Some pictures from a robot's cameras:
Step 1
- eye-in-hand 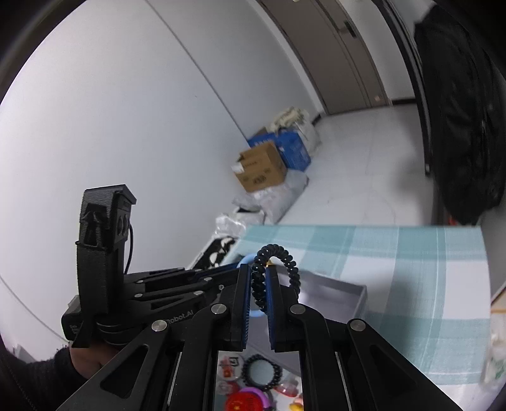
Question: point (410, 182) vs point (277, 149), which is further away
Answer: The farther one is point (277, 149).

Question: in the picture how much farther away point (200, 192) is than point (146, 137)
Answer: 271 millimetres, approximately.

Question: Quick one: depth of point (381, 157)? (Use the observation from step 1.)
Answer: Maybe 1042 millimetres.

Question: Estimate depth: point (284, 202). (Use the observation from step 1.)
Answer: Point (284, 202) sits about 1101 millimetres away.

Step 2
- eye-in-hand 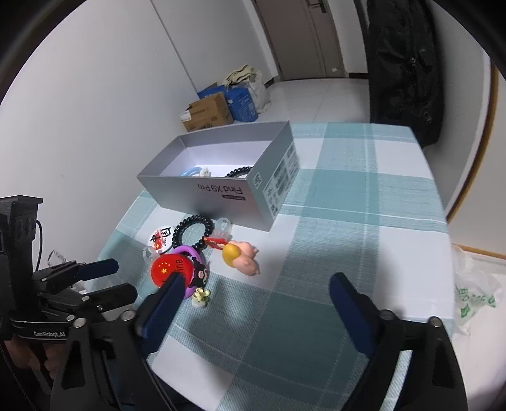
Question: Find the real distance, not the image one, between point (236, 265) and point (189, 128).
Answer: Estimated: 1183 millimetres.

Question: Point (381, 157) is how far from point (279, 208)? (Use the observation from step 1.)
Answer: 759 millimetres or so.

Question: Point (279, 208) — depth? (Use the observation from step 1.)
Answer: Its depth is about 1088 millimetres.

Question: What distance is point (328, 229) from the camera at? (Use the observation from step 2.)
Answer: I'd say 161 millimetres.

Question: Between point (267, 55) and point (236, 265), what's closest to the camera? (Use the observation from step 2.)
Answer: Point (236, 265) is nearer the lens.

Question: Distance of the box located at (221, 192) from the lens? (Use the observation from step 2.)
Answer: About 161 millimetres.

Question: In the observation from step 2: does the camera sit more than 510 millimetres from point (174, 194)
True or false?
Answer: false

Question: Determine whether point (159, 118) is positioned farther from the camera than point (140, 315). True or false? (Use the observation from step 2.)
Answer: true

